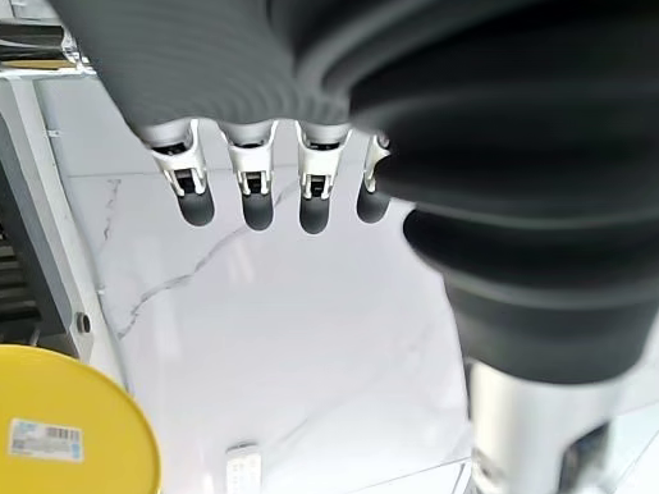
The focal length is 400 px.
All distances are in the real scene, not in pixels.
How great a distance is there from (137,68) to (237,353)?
68.9cm

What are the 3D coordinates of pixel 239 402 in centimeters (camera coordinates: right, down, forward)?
(-18.0, 31.4, 77.4)

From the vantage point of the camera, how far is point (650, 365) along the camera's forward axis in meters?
1.103

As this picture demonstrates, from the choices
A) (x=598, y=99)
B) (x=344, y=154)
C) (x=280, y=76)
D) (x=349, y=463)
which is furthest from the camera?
(x=349, y=463)

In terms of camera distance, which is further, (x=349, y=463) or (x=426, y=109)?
(x=349, y=463)

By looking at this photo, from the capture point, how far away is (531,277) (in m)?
0.063

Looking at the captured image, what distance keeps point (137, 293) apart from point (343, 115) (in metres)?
0.600

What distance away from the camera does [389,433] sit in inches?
38.93

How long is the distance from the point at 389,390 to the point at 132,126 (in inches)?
35.47

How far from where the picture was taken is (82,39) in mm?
73

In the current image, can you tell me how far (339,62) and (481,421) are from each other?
80mm

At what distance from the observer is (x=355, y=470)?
1028 mm

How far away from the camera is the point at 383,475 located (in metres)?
1.085

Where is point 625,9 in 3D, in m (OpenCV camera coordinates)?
(0.032, -0.025, 0.047)

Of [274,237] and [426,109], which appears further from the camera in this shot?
[274,237]

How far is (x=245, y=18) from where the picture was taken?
0.065 metres

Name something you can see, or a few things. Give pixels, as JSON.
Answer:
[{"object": "yellow plate", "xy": [14, 456]}]

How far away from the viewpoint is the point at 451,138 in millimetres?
62
